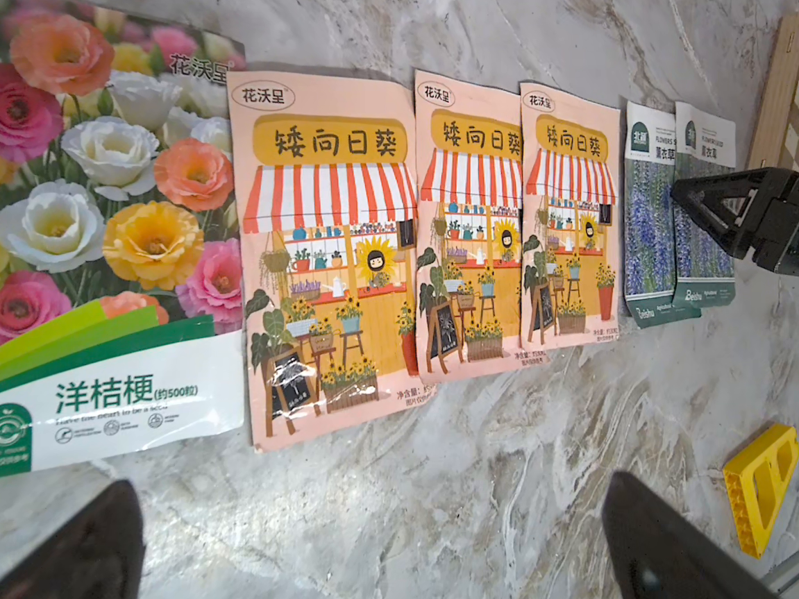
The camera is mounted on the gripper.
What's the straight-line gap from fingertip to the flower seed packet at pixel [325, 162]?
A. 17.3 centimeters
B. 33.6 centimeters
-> A
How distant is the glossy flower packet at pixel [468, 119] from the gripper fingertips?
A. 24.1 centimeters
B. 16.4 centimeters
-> A
